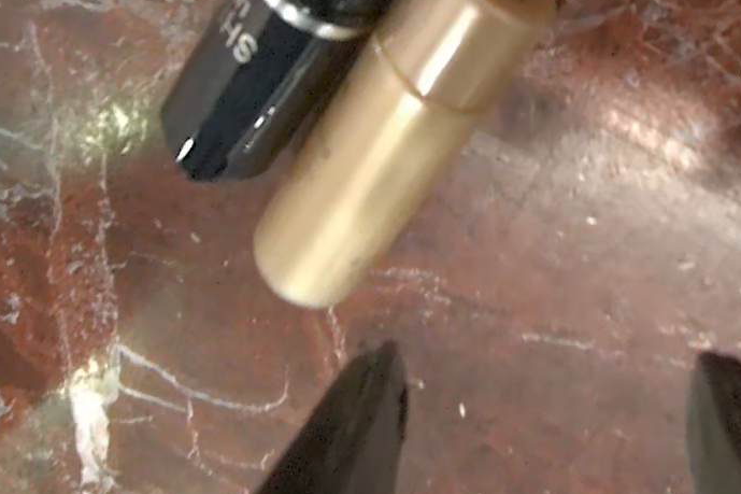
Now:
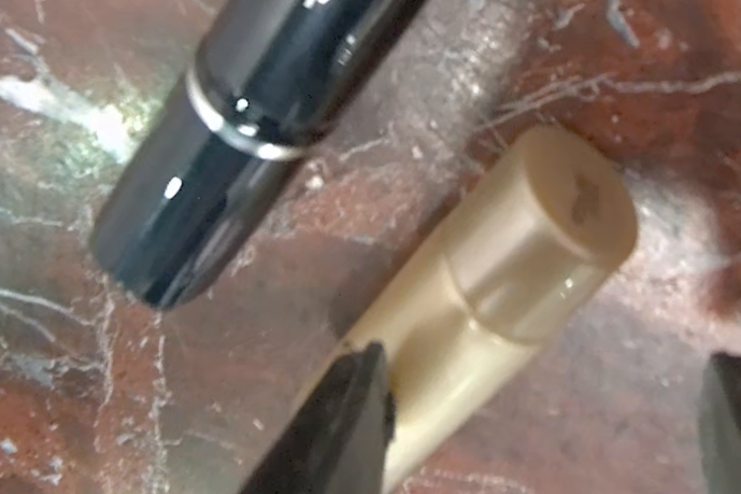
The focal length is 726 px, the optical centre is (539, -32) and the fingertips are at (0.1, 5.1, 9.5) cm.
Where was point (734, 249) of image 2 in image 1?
[606, 5]
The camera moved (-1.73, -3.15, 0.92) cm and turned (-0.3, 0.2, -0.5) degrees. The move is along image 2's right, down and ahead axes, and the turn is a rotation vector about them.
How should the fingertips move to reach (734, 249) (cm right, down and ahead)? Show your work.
Same point in image 1: (606, 5)
Lens distortion: small
Corrected for the turn = (606, 5) rotated by (0.3, -0.2, 0.5) degrees = (603, 2)
Disparity in y = 2 - 249 = -247 px
Pixels from centre = 2 - (-32) = 34 px
Depth = (focal length * move down - pixels from centre * move ahead) / disparity = (726 * (-3.15) - 34 * 0.92) / (-247) = (-2286.9 - 31.28) / (-247) = -2318.18 / (-247) = 9.4 cm
Right of the camera ~ 2.5 cm
Down from the camera ~ 3.4 cm
Offset = (right, down, depth) - fingertips = (2.5, 3.4, 9.4) - (0.1, 5.1, 9.5) = (2.4, -1.7, -0.1) cm
Between the fingers? maybe
